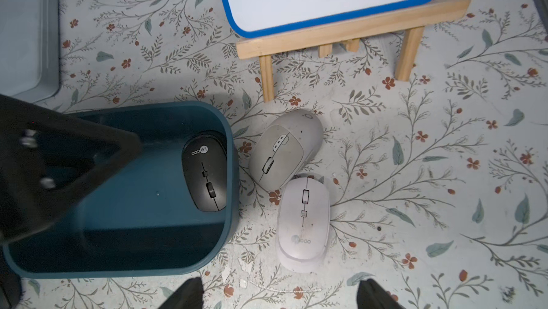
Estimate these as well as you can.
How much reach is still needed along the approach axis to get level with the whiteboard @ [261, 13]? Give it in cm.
17.9
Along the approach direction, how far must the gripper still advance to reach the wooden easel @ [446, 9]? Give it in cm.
17.3
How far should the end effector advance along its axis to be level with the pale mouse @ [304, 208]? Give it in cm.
12.5
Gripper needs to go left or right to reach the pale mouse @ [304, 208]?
right
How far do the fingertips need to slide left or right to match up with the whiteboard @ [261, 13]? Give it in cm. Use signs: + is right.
-2.2
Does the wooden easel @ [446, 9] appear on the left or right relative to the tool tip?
right
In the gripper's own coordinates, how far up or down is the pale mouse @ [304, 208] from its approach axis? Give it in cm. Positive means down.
4.8
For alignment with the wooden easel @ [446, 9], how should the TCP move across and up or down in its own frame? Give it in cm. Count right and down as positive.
[15.2, -12.9]
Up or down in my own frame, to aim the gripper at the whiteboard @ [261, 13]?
up
